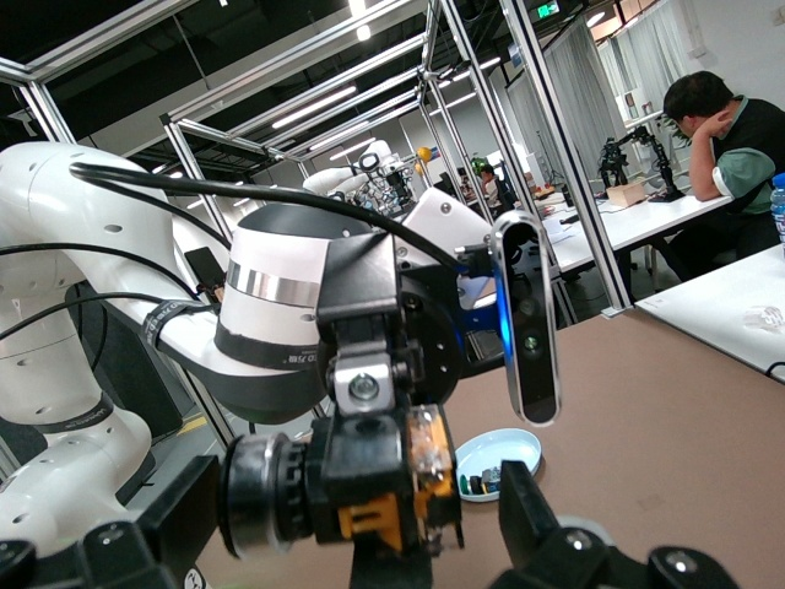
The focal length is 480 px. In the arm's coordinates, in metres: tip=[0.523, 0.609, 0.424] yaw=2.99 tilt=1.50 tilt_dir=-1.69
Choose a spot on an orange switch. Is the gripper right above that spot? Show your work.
Orange switch: at (388, 520)
Spot straight below the gripper: (364, 469)
Error right in the image ≈ 0.008 m
Error up in the image ≈ -0.025 m
Image right, in the arm's axes = (cos(yaw), sin(yaw)) = (cos(2.99), sin(2.99)) = (-0.989, 0.151)
Image up, in the arm's axes = (-sin(yaw), cos(yaw)) = (-0.151, -0.989)
Move = error right * image right + error up * image up = 0.008 * (-0.989, 0.151) + (-0.025) * (-0.151, -0.989) = (-0.004, 0.026) m
Goal = tip + move = (0.523, 0.609) + (-0.004, 0.026) = (0.519, 0.635) m
Distance to move = sqrt((-0.004)^2 + 0.026^2) = 0.026 m
Lined up (within 0.02 m)? 0.026 >= 0.02, so no
